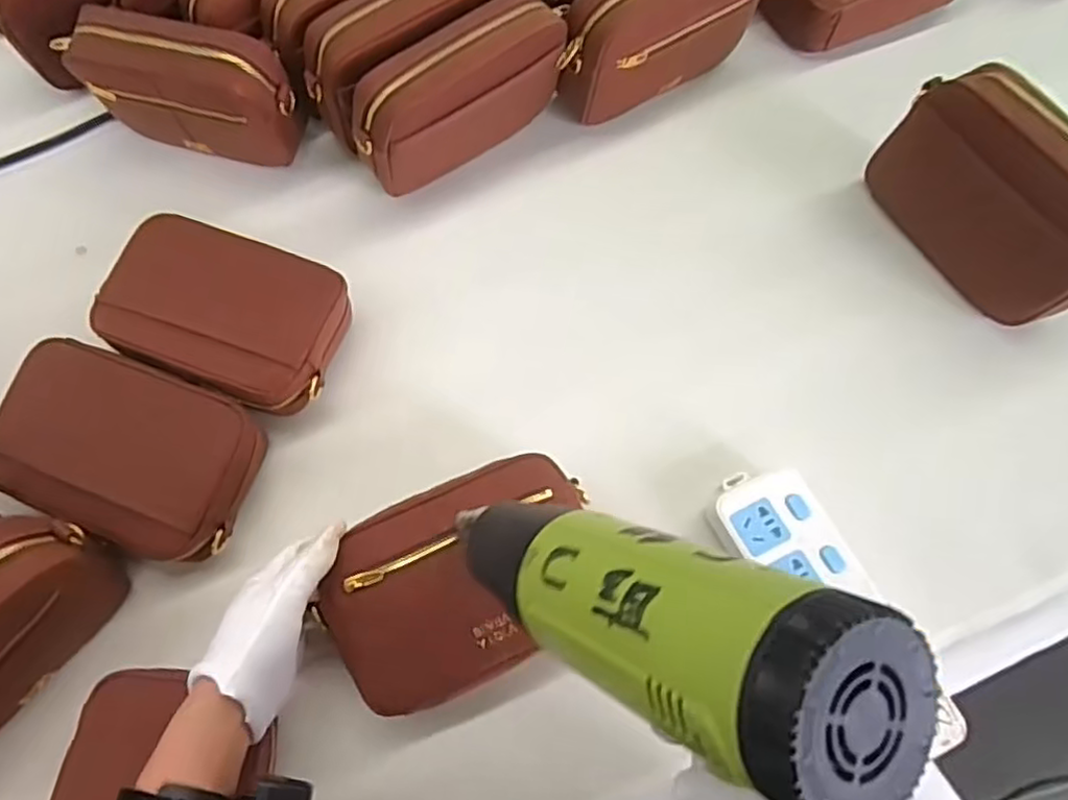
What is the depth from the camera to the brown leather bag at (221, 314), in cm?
57.6
